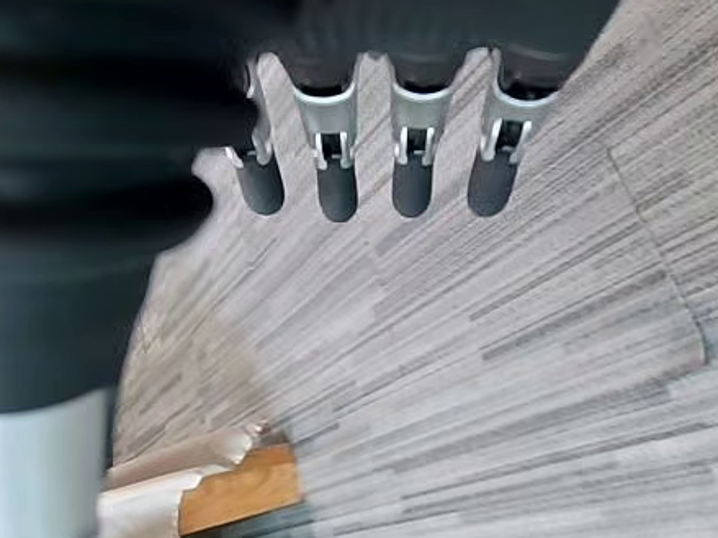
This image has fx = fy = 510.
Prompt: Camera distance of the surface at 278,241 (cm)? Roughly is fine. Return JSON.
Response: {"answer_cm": 105}

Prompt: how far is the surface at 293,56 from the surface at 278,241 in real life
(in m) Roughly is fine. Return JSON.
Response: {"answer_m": 0.96}

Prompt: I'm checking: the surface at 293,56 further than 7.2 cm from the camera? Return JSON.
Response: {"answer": true}

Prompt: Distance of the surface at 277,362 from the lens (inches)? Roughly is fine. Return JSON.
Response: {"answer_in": 41}

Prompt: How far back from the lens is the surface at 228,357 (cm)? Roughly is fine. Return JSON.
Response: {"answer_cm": 120}

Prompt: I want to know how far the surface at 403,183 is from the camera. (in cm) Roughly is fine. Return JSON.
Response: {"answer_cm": 22}

